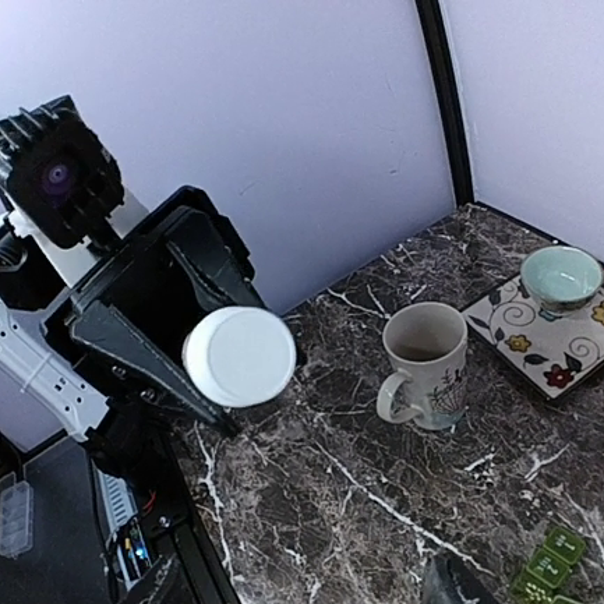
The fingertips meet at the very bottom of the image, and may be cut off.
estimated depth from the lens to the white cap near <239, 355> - 5.4 inches
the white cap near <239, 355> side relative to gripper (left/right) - Left
